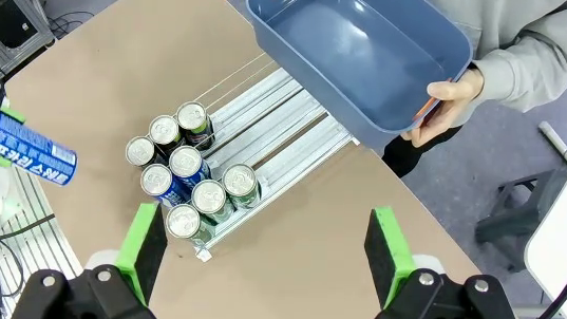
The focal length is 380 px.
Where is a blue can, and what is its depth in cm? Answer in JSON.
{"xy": [188, 165], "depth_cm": 57.8}
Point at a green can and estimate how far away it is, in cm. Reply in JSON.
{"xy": [186, 223], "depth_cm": 54.1}
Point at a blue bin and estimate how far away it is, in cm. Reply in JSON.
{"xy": [355, 35], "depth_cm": 58.5}
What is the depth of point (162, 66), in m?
0.831
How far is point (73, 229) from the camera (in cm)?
68.1
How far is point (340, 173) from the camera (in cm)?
70.1
